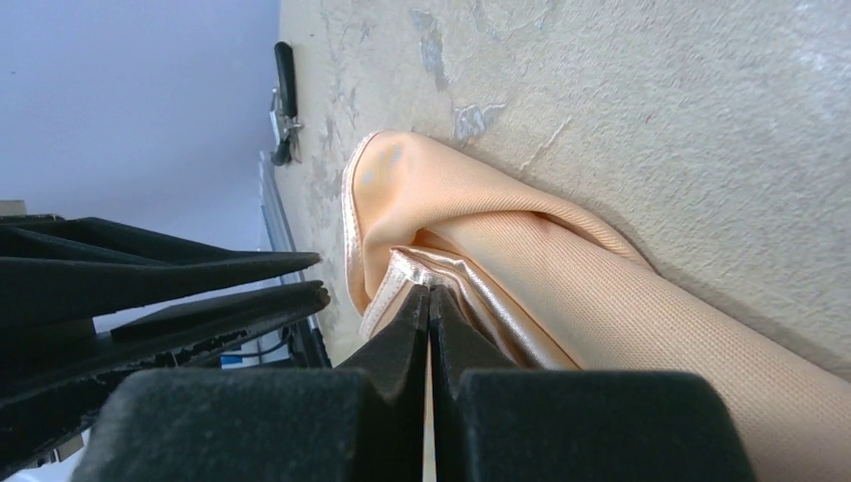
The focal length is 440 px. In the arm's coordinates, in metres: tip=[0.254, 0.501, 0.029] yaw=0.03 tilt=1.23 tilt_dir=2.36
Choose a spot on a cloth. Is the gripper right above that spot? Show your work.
Cloth: at (565, 298)
Spot straight below the gripper: (429, 292)
Offset right in the image ~ 0.056 m
Offset up in the image ~ 0.010 m
Image right, in the arm's axes = (cos(yaw), sin(yaw)) = (cos(0.03), sin(0.03)) = (1.000, 0.030)
Image up, in the arm's axes = (-sin(yaw), cos(yaw)) = (-0.030, 1.000)
Move = offset right * image right + offset up * image up = 0.056 * (1.000, 0.030) + 0.010 * (-0.030, 1.000) = (0.056, 0.012) m
Goal = tip + move = (0.254, 0.501) + (0.056, 0.012) = (0.310, 0.513) m
Length of the move = sqrt(0.056**2 + 0.012**2) = 0.057 m
Lined up (within 0.02 m)? 0.057 >= 0.02, so no
